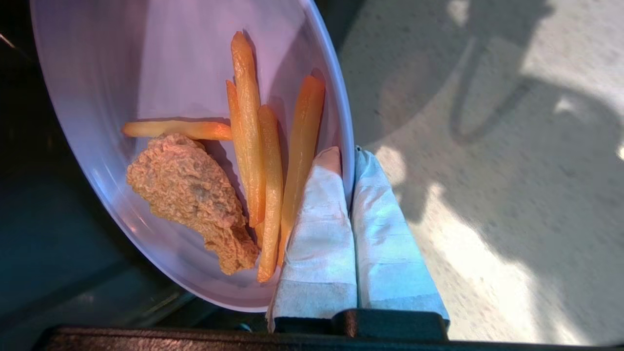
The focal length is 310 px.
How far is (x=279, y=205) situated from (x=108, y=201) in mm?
143

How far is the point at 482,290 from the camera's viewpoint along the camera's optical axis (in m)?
0.189

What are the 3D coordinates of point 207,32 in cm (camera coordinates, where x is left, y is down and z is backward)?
(5.7, -7.7, -16.7)

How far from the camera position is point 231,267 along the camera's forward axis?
0.605 ft

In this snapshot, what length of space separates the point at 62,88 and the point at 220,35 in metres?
0.116

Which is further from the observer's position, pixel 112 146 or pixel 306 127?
pixel 112 146

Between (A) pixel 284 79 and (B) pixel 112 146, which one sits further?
(B) pixel 112 146

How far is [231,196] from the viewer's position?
18.1 cm

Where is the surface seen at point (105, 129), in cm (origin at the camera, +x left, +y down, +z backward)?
(14.6, -3.3, -21.6)

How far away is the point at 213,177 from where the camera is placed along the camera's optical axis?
0.591 feet

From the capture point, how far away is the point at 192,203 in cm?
17.9

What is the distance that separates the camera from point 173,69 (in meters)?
0.191

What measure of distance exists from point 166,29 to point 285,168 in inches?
4.34

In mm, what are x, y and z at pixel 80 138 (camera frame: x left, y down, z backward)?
(159, -26, -210)

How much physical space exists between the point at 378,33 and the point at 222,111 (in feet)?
0.336

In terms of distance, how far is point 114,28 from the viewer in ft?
0.609

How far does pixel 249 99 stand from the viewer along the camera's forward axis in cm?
15.6

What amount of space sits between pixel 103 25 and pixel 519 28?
0.225 m

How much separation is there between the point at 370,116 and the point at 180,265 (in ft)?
0.536

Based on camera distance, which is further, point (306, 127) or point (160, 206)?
point (160, 206)

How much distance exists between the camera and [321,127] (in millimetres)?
139
